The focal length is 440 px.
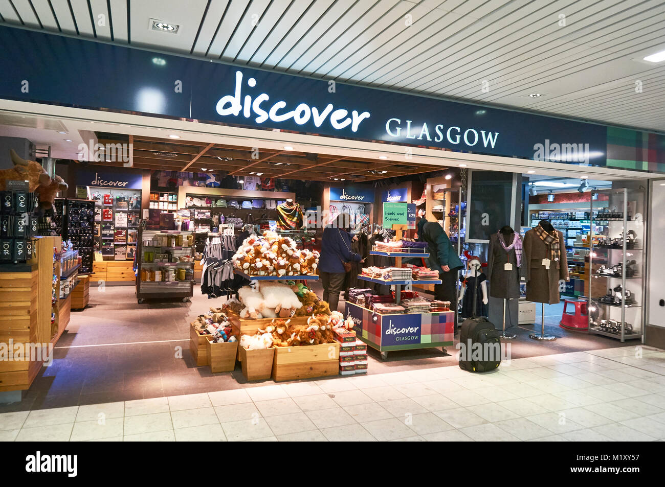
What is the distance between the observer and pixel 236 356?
5191 millimetres

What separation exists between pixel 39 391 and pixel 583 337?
7.71m

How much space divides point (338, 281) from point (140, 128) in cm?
381

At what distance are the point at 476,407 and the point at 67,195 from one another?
1111cm

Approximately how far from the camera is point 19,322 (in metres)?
4.06

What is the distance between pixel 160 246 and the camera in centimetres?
895

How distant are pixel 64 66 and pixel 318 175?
8325mm

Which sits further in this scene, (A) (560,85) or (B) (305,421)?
(A) (560,85)

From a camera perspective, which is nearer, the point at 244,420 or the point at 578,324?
the point at 244,420

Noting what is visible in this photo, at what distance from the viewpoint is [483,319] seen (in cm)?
566

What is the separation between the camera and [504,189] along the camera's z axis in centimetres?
772

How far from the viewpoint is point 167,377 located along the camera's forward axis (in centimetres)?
481

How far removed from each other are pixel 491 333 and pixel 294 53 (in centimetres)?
393

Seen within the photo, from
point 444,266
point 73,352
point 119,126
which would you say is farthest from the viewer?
point 444,266

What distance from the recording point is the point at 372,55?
13.2ft

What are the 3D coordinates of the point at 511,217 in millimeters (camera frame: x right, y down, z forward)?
(3119, -445, 7727)

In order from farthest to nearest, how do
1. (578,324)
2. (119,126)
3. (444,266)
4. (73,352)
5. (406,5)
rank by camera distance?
(578,324) > (444,266) > (73,352) > (119,126) > (406,5)

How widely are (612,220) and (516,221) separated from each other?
1.50 meters

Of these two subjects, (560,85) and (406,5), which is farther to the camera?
(560,85)

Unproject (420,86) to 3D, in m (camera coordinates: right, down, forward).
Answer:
(0.97, -1.74, 4.93)

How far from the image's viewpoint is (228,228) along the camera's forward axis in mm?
8758

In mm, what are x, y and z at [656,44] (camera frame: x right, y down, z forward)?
(2706, -1666, 3709)

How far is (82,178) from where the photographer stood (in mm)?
11625
